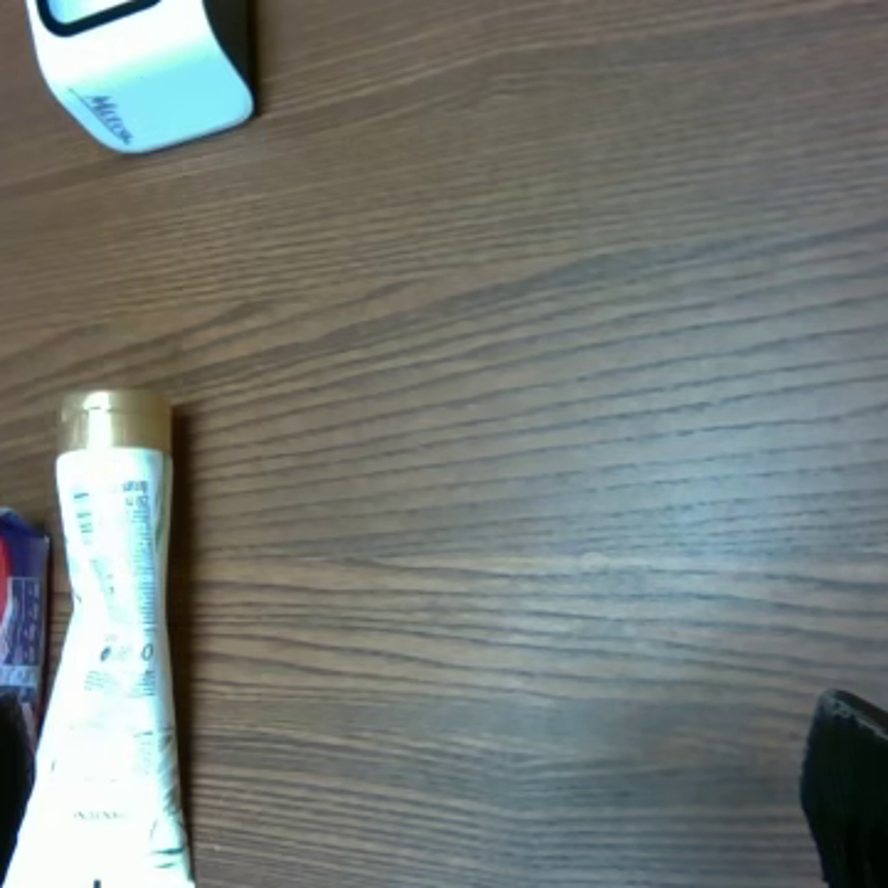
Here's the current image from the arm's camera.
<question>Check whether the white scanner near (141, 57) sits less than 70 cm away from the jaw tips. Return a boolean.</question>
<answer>True</answer>
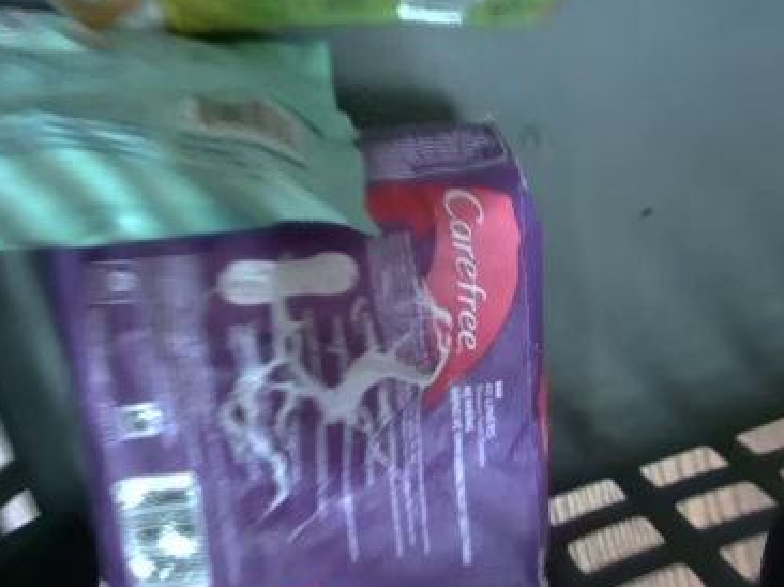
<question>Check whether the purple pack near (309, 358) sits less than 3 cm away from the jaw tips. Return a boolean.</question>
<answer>False</answer>
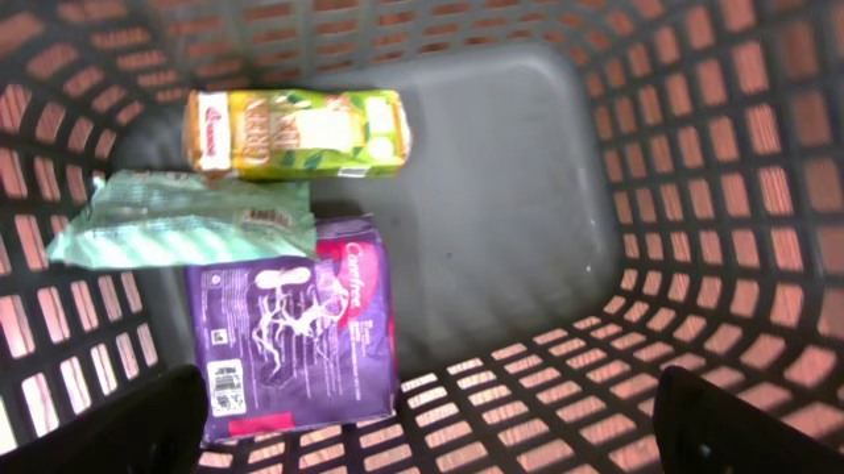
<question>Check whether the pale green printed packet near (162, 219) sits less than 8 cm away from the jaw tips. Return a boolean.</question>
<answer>False</answer>
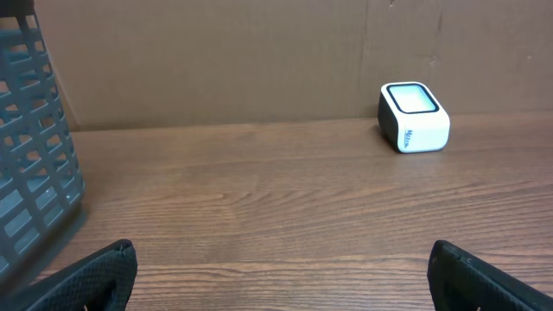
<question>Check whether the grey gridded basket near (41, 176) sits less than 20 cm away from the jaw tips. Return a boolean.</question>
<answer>False</answer>
